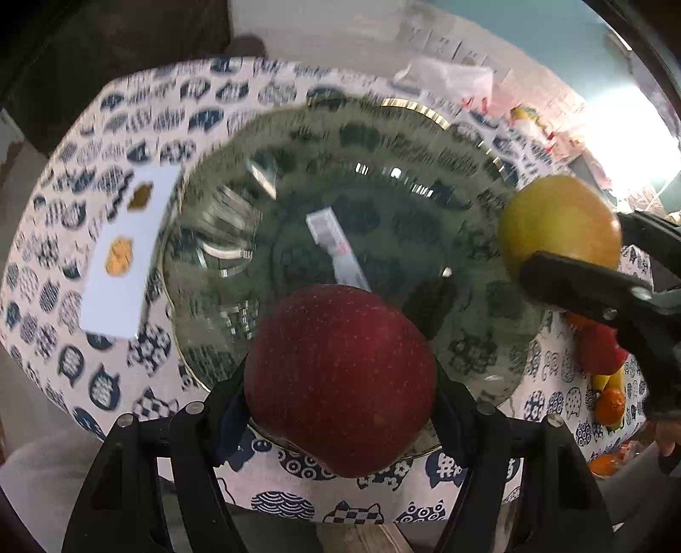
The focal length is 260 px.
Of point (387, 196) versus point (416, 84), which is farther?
point (416, 84)

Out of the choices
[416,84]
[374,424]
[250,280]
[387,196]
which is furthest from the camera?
[416,84]

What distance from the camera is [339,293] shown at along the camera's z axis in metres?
0.086

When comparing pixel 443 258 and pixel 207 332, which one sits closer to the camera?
pixel 207 332

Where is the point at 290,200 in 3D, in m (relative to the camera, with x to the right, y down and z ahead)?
(-0.038, -0.068, 0.194)

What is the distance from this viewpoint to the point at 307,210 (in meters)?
0.195

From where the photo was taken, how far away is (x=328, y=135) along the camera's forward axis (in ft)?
0.695

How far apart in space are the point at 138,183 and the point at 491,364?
338 mm

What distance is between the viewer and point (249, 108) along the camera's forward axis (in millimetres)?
210

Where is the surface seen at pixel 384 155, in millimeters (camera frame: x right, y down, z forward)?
(42, -120, 215)

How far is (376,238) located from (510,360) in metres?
0.143

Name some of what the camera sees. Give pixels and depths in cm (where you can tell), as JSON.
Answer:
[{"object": "green glass plate", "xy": [383, 178]}, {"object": "white card", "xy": [127, 255], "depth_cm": 15.8}, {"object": "dark red apple", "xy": [340, 378], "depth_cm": 6.8}]

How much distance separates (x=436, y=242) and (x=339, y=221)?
7.9 cm

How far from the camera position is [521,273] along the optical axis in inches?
3.19

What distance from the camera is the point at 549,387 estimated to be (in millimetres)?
169

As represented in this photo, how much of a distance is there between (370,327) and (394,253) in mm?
127

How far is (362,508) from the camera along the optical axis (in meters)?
0.125

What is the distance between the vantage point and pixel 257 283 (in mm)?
175
